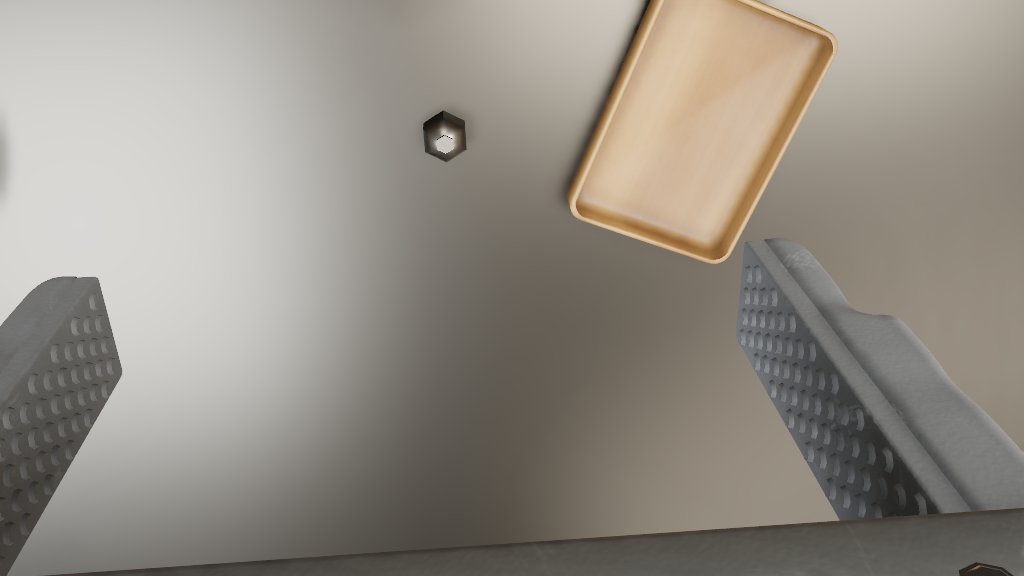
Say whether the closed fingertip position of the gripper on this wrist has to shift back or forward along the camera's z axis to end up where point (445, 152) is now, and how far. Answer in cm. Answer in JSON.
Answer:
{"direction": "forward", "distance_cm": 32.4}

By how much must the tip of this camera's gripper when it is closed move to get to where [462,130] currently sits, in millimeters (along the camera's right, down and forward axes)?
(-12, -87, 326)

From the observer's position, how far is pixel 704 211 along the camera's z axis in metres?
0.532

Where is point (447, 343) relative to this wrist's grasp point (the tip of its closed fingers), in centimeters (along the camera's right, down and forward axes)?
(-2.5, 3.1, 40.1)

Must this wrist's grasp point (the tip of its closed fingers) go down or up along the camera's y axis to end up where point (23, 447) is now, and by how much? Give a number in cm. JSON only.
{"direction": "down", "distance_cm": 1.8}

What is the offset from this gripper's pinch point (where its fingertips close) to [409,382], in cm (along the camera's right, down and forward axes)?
(-5.0, 5.6, 41.2)

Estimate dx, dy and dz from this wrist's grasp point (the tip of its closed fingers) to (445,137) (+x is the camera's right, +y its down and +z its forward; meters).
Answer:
(-0.021, -0.083, 0.320)

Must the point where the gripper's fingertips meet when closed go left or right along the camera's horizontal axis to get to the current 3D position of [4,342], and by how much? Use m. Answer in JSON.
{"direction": "left", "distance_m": 0.060}

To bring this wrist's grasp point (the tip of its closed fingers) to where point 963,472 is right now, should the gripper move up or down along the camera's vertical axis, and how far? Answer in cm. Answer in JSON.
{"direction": "down", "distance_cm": 1.7}

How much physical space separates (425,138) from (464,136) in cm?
2.1

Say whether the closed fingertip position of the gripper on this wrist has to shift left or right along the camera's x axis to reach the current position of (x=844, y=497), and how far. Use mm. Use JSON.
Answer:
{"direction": "right", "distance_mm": 59}

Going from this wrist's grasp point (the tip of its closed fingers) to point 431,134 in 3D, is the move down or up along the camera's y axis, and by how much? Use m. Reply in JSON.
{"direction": "up", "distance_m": 0.085}

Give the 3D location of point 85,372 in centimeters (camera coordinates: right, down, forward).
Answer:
(-6.9, 1.4, 14.8)

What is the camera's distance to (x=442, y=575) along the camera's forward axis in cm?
7.3

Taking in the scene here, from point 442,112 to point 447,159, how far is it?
0.025 metres

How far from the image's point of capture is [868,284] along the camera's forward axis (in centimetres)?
56.5

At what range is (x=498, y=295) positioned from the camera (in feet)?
1.808

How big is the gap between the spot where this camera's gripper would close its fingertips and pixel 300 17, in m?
0.351

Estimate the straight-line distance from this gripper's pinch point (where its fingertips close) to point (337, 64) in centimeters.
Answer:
35.0

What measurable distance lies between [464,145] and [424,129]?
2.3 centimetres
